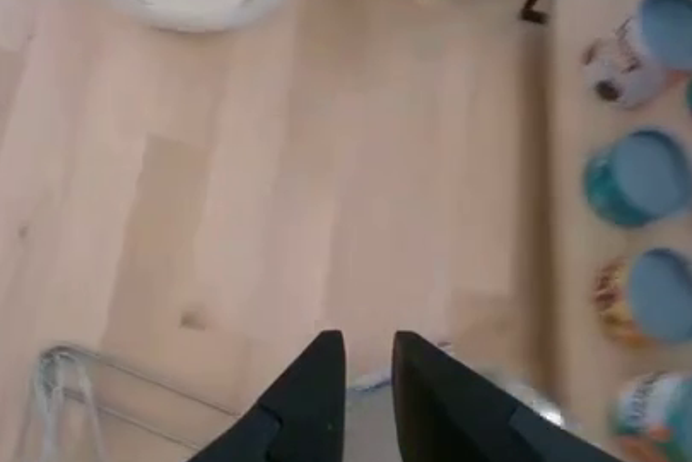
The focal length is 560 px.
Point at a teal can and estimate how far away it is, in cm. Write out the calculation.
Pixel: (639, 173)
Opposite edges: (591, 205), (688, 157)
Span in pixels = √((688 - 591)² + (205 - 157)²) = 108 px
Actual span ≈ 7.1 cm
Depth = focal length × actual span / span in pixels = 560 × 7.1 / 108 = 36.8 cm
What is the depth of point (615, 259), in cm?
39.0
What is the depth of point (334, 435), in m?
0.071
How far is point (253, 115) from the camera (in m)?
0.410
